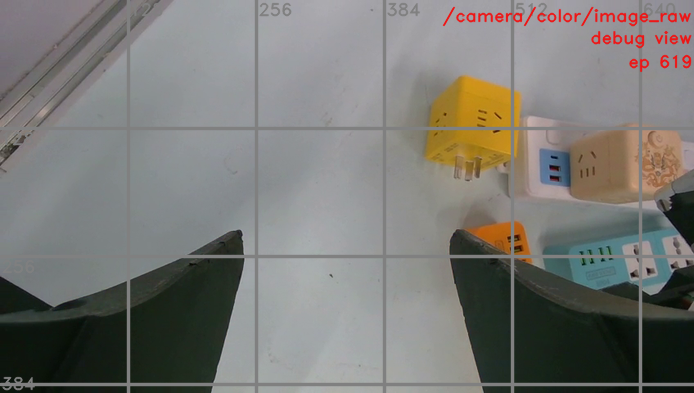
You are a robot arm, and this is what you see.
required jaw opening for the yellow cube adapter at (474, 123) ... 7.6 cm
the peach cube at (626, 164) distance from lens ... 27.2 cm
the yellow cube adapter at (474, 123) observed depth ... 28.1 cm
